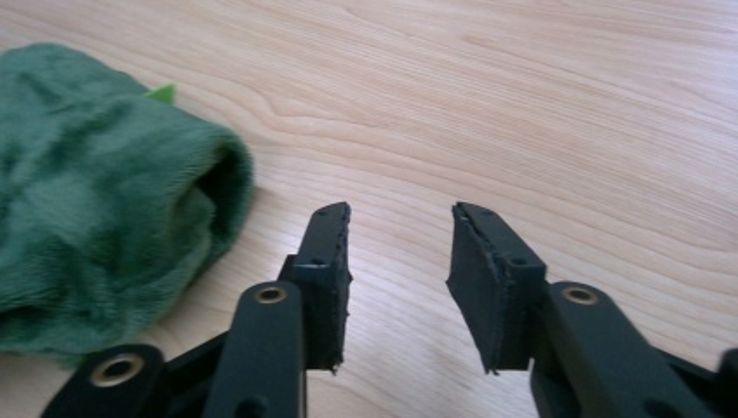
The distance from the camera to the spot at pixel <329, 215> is 4 in.
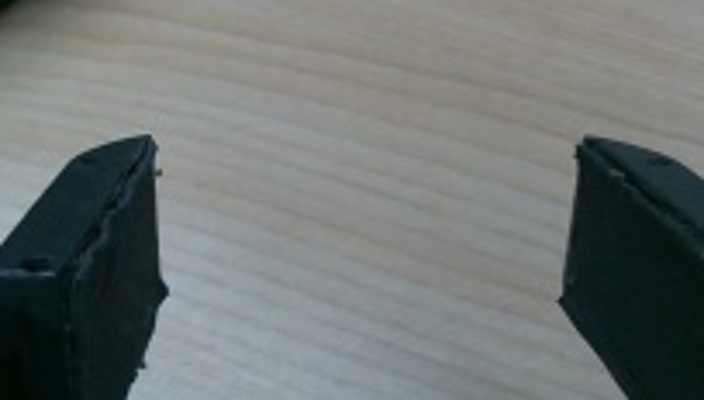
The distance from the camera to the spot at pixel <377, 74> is 7 in.
